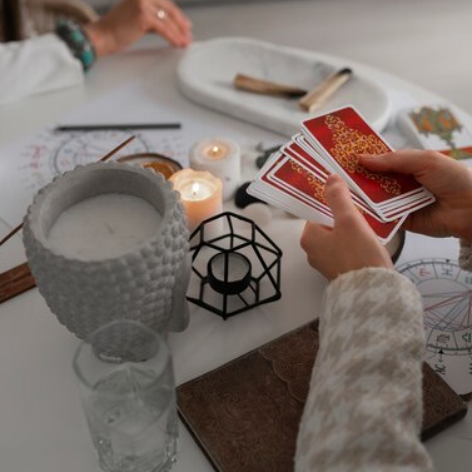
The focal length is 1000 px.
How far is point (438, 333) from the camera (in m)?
0.821
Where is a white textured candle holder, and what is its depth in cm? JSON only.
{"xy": [113, 277], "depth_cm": 71.0}
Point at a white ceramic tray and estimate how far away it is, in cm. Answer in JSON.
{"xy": [273, 68], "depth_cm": 111.5}
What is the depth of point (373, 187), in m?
0.864
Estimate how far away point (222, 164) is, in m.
0.907
